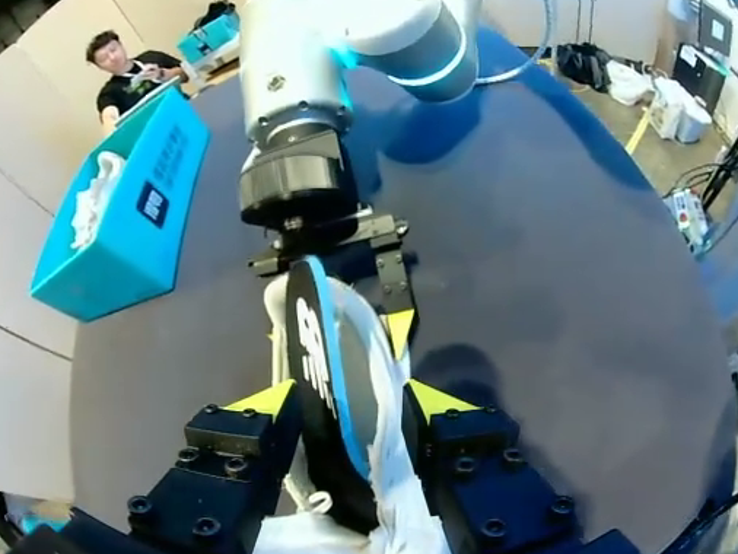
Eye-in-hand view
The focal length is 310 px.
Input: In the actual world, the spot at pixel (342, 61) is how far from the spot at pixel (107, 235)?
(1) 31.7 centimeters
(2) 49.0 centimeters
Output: (1) 31.7 centimeters
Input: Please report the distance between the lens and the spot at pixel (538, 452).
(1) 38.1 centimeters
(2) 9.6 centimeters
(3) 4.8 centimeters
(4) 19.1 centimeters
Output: (4) 19.1 centimeters
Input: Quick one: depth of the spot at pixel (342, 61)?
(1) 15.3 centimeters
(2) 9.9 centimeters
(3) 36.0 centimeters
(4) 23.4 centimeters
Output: (4) 23.4 centimeters
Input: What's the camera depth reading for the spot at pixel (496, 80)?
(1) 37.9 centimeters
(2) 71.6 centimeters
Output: (1) 37.9 centimeters
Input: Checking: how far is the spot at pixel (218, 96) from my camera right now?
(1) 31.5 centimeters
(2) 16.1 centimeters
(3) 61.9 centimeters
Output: (3) 61.9 centimeters
